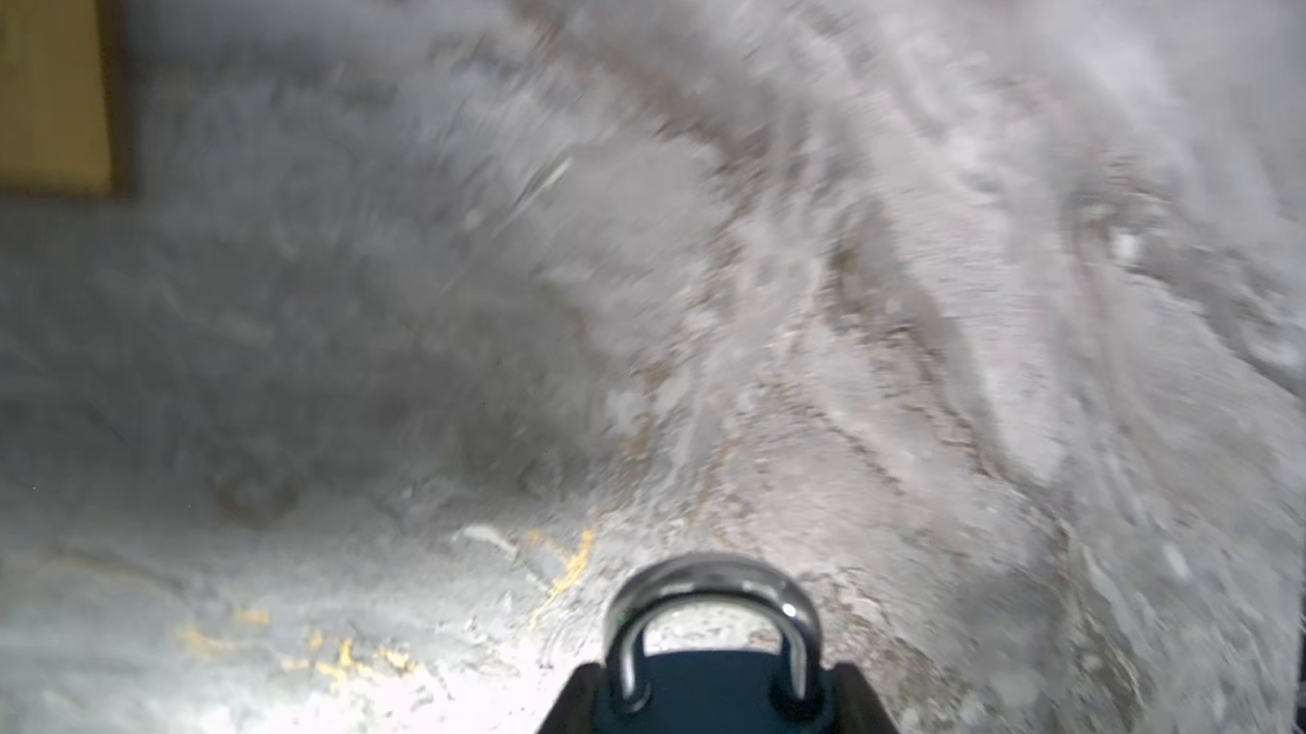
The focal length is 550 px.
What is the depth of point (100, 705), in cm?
11.2
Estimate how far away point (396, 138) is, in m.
0.135
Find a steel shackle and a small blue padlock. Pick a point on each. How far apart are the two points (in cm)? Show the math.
Steel shackle: at (776, 592), depth ≈ 7.9 cm
Small blue padlock: at (712, 721), depth ≈ 8.2 cm
Gap across the image ≈ 2.1 cm
Depth gap = 8.2 − 7.9 = 0.3 cm
Straight-line distance = √(gap across the image² + depth gap²) = √(2.1² + 0.3²) = 2.1 cm
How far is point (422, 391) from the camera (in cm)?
13.8
